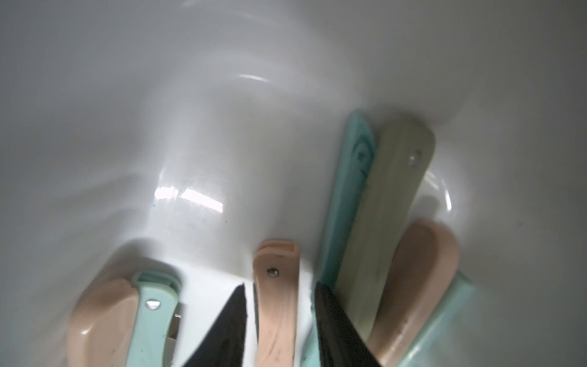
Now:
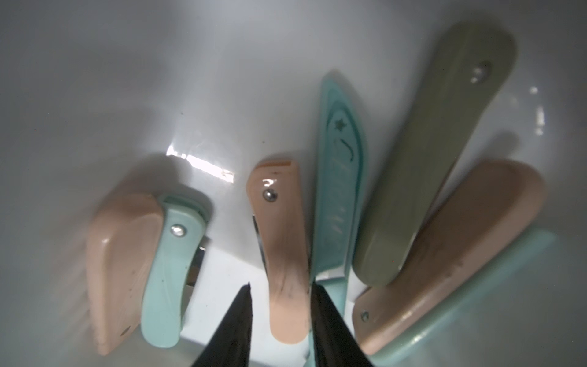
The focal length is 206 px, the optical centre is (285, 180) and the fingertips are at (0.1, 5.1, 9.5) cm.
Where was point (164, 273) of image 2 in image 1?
[142, 343]
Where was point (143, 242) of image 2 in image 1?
[121, 323]
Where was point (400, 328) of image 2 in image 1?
out of view
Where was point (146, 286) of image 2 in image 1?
[127, 358]
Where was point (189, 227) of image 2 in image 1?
[163, 301]
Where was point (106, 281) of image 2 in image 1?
[87, 366]
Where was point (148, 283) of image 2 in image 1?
[129, 355]
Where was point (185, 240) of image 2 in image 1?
[160, 312]
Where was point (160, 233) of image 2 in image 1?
[136, 310]
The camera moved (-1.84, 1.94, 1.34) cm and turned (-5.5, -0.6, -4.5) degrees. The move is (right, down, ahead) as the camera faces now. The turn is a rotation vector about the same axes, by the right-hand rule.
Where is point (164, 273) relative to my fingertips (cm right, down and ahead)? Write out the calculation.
Same point in image 1: (142, 343)
Lens distortion: small, but non-square pixels can throw off triangulation
Depth ~ 9.4 cm
Right of the camera ~ -5.5 cm
Down from the camera ~ 4.0 cm
From the fingertips = (right, down, depth) - fingertips = (-5.5, 4.0, 9.4) - (0.1, 5.1, 9.5) = (-5.6, -1.1, -0.1) cm
Between the fingers? no
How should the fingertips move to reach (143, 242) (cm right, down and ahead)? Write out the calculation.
Same point in image 1: (121, 323)
Lens distortion: small, but non-square pixels can throw off triangulation
Depth ~ 7.9 cm
Right of the camera ~ -5.4 cm
Down from the camera ~ 2.2 cm
From the fingertips = (right, down, depth) - fingertips = (-5.4, 2.2, 7.9) - (0.1, 5.1, 9.5) = (-5.5, -2.9, -1.6) cm
Between the fingers? no
